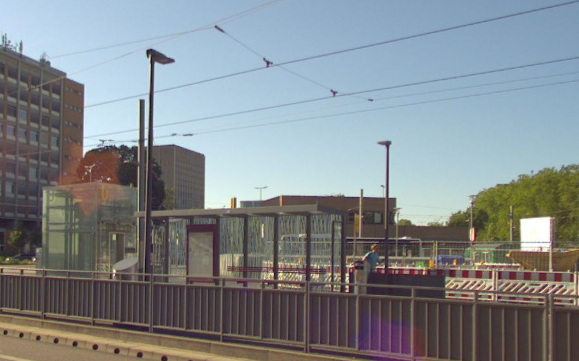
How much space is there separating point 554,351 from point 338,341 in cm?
241

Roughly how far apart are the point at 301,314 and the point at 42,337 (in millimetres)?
5092

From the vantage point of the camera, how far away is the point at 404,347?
26.5 feet

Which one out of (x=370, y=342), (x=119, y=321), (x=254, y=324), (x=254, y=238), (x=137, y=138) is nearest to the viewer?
(x=370, y=342)

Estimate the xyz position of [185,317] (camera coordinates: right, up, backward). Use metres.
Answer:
(-1.62, -2.10, -9.82)

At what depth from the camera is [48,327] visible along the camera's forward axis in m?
11.2

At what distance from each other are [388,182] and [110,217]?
1232 centimetres

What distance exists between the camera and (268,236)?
21.7 metres

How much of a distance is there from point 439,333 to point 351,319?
1.09 m

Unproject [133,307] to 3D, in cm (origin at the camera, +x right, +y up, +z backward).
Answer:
(-259, -206, -1032)

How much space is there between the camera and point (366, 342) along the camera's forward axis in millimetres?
8311

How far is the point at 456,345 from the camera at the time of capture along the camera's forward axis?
7.79 m

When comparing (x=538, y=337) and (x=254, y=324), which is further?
(x=254, y=324)

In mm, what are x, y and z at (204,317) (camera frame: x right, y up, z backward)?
(-1288, -2032, -9565)

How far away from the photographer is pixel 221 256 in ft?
74.4

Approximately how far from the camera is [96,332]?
34.8 feet

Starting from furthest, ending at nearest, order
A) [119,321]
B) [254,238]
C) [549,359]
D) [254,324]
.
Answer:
[254,238] > [119,321] > [254,324] > [549,359]

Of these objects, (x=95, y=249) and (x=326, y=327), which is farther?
(x=95, y=249)

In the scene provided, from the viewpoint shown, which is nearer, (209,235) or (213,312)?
(213,312)

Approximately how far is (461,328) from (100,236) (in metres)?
21.2

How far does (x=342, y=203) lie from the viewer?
71913 mm

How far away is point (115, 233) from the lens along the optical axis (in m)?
27.7

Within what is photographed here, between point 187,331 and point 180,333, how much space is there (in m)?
0.12
